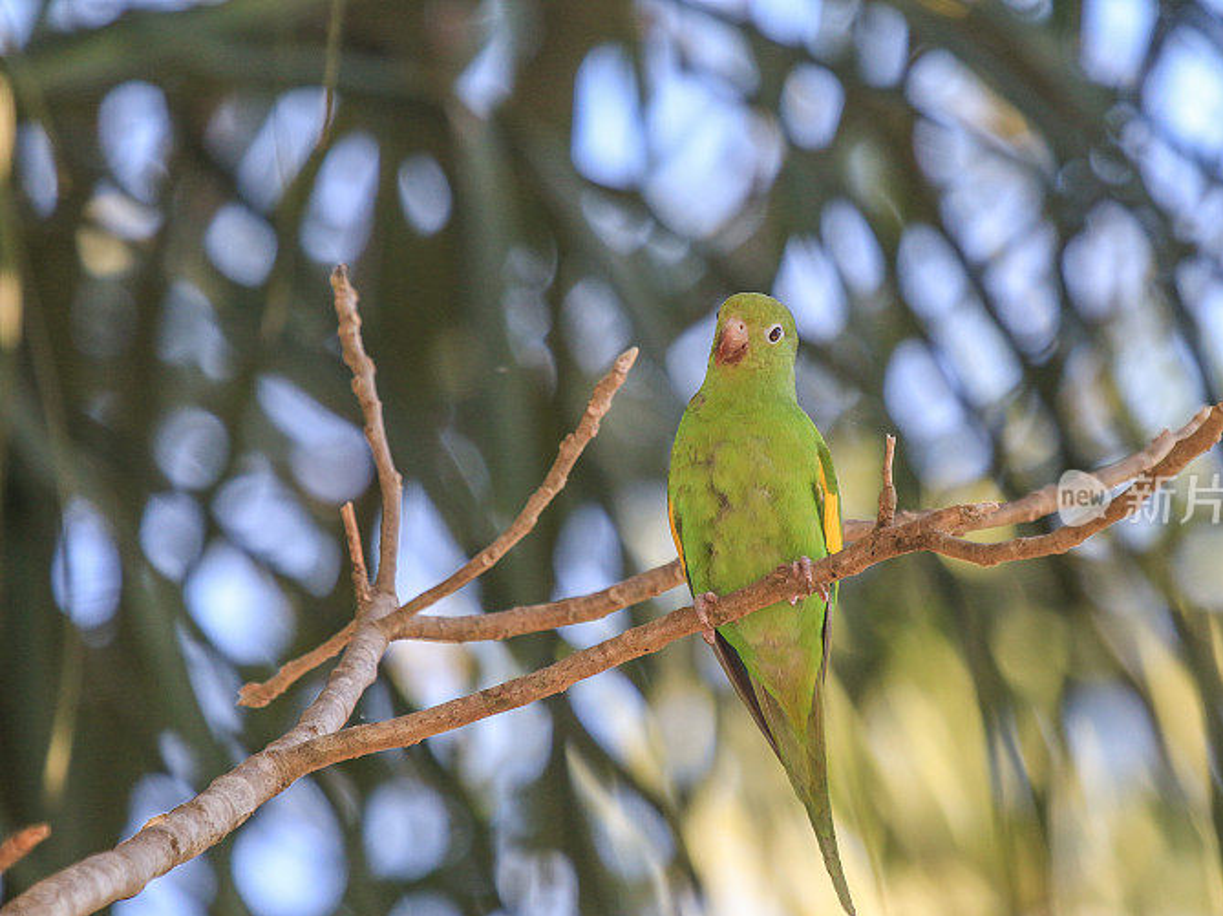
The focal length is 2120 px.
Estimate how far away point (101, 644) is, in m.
0.938
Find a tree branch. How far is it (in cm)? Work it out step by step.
Position in the image: (372, 421)
Edges: (342, 264), (393, 593)
Span in pixels = sqrt((393 - 342)**2 + (593 - 264)**2) = 333 px
True span ~ 11.7 cm
Depth = focal length * true span / span in pixels = 2120 * 11.7 / 333 = 74.5 cm
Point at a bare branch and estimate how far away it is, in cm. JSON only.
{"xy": [903, 534], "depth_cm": 66.9}
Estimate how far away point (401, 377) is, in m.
0.953
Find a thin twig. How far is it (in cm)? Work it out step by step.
Position in the image: (485, 562)
Edges: (255, 708), (638, 353)
Span in pixels = sqrt((638 - 255)**2 + (708 - 353)**2) = 522 px
True span ~ 19.9 cm
Depth = focal length * true span / span in pixels = 2120 * 19.9 / 522 = 80.8 cm
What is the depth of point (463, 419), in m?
0.958
